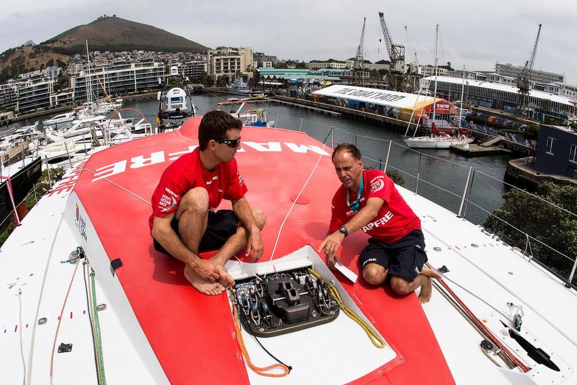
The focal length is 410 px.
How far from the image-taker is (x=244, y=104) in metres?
12.2

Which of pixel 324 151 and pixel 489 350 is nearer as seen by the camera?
pixel 489 350

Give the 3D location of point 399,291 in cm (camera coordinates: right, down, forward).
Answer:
(82, 73, 302)

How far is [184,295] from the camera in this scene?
113 inches

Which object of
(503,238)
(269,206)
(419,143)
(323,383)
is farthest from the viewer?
(419,143)

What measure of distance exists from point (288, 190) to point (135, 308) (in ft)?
7.46

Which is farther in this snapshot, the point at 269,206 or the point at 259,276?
the point at 269,206

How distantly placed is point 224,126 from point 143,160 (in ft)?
9.67

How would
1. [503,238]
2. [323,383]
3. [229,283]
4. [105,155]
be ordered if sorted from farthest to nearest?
[503,238] → [105,155] → [229,283] → [323,383]

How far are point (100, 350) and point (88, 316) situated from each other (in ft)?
1.42

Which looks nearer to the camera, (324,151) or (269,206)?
(269,206)

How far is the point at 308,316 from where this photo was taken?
283 centimetres

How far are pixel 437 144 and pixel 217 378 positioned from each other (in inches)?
1512

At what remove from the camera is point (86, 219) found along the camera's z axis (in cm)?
405

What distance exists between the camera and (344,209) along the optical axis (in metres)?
3.43

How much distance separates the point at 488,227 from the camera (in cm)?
1346

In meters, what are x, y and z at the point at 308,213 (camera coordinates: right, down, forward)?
(0.20, 0.21, 4.11)

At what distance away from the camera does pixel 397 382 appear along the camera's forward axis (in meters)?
2.45

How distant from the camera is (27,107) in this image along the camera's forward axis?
65.8 metres

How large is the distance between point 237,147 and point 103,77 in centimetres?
8469

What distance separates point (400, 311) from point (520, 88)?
6267 centimetres

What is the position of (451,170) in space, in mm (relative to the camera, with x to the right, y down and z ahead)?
(11905, -1629, 30081)

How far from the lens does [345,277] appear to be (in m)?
3.17
